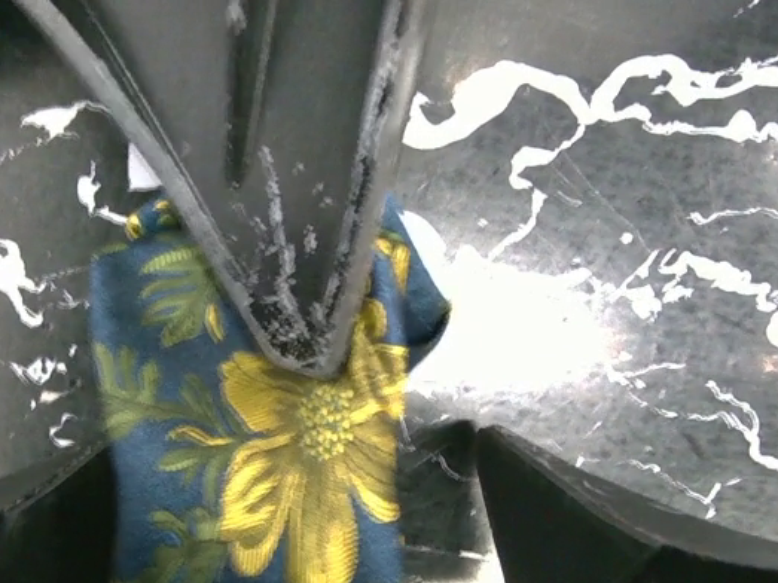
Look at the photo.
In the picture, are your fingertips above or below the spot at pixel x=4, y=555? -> above
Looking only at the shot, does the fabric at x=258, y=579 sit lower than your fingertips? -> yes
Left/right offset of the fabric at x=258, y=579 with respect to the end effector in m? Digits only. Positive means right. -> -0.007
